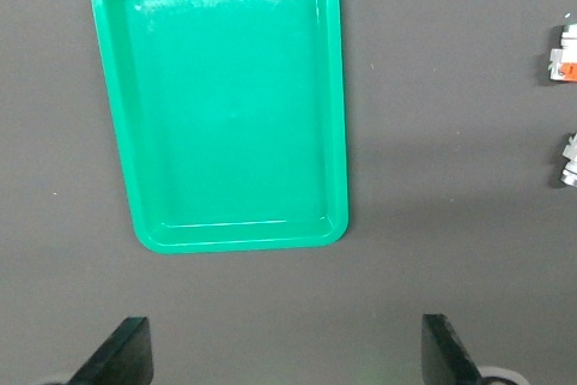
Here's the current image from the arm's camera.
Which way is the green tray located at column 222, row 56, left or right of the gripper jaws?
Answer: Going by the photo, left.
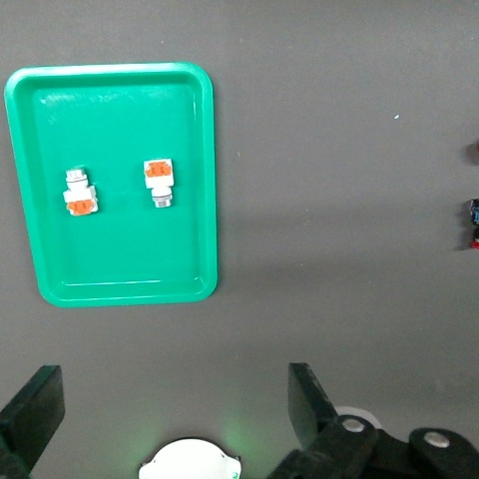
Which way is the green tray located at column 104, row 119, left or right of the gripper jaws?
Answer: Going by the photo, left.
